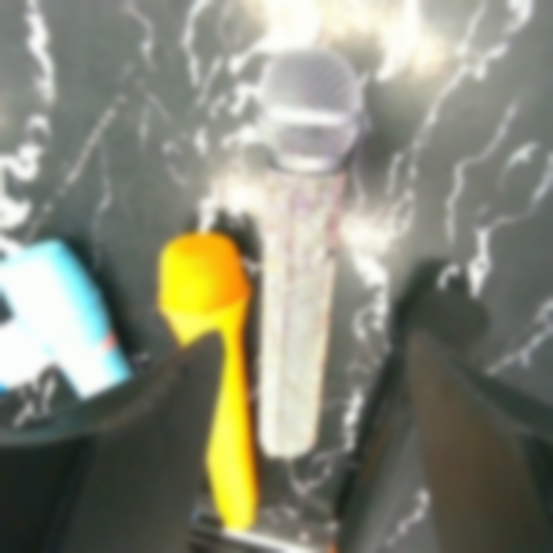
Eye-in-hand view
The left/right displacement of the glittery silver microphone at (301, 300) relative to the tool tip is 0.3 in to the left.
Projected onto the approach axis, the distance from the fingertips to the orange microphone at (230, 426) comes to 1.3 in.
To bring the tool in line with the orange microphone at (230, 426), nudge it left.
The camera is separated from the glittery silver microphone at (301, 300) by 9.4 in.
